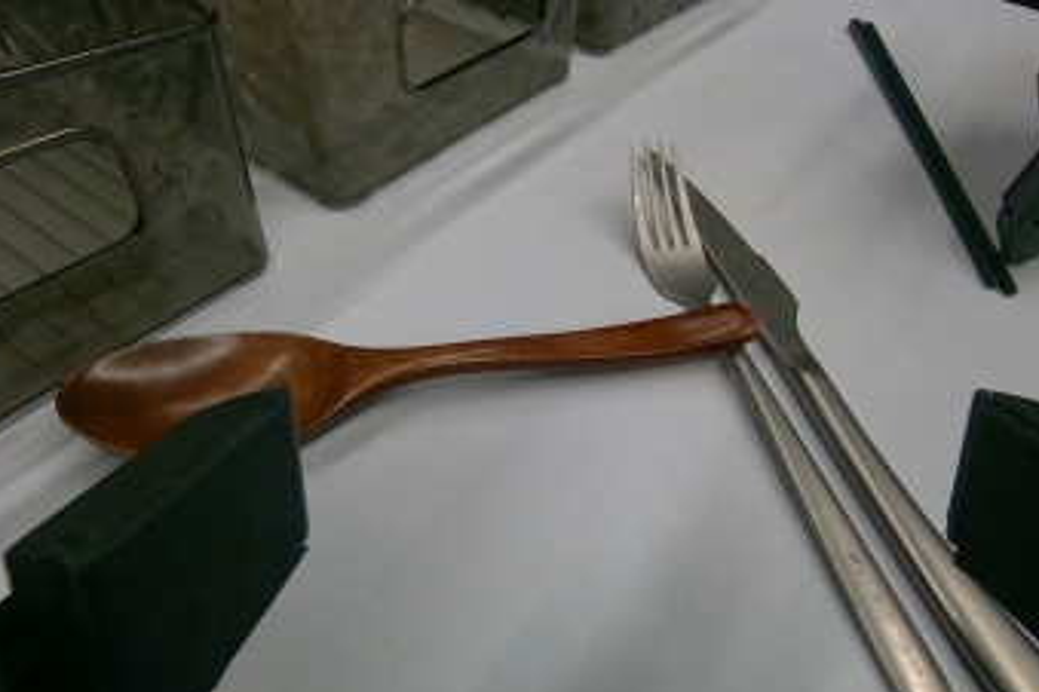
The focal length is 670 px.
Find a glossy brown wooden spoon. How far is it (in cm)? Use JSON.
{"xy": [127, 396], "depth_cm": 15.8}
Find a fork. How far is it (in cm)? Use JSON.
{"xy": [678, 267], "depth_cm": 23.0}
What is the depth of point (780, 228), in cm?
25.9
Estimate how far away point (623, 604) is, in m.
0.155
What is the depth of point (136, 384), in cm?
16.0
